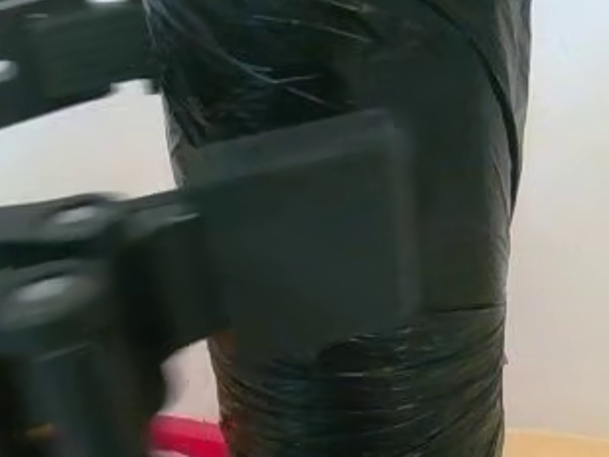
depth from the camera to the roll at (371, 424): 10.5 centimetres.
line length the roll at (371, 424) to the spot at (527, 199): 30.6 centimetres.
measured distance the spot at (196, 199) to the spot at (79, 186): 41.2 centimetres.
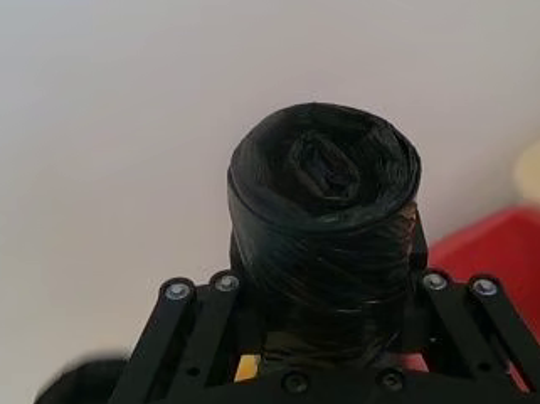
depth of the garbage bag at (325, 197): 14.6 centimetres.
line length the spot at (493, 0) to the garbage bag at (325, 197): 36.1 centimetres.
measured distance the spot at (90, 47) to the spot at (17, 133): 5.7 centimetres.
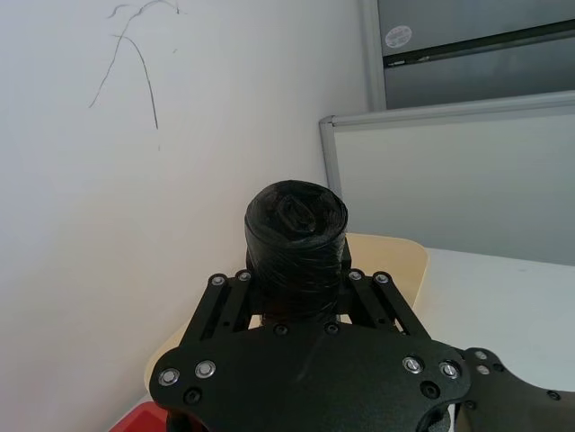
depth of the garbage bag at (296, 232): 14.5 centimetres.
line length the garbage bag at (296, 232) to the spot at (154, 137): 31.3 centimetres.
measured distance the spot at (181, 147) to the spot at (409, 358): 38.8 centimetres.
